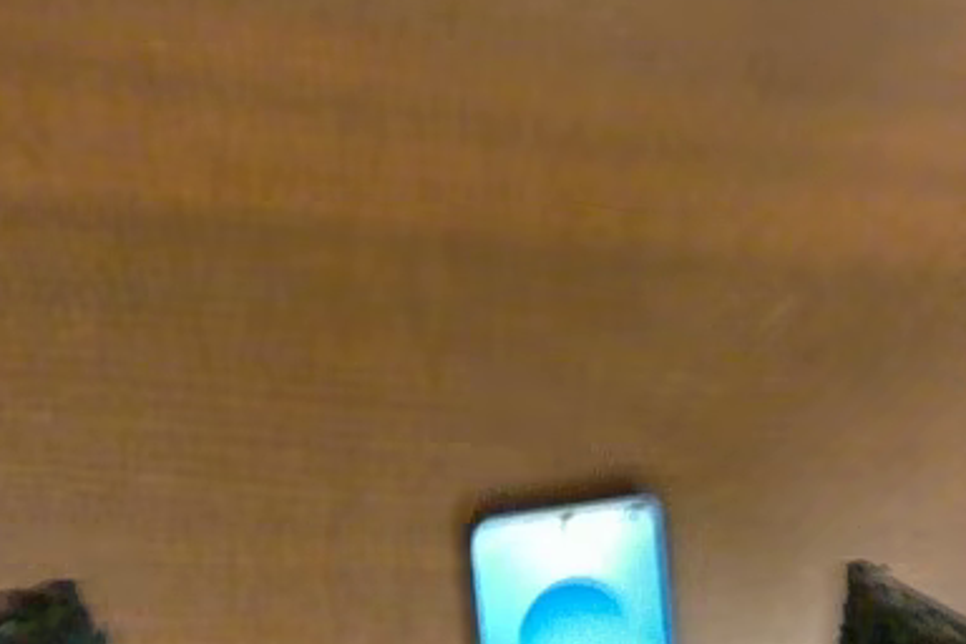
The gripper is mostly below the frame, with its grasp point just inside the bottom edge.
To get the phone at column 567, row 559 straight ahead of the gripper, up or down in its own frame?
Move down.
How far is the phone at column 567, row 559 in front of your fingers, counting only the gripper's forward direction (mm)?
168 mm along the approach axis.
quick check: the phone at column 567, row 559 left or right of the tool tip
Right for the phone at column 567, row 559.
